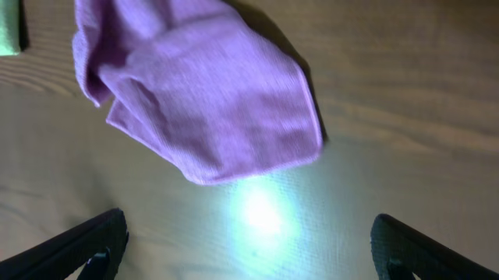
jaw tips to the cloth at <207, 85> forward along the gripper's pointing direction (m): 0.184
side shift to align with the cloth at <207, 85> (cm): left: 4.2
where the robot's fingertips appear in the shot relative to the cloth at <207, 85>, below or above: below
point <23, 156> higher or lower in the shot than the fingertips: higher
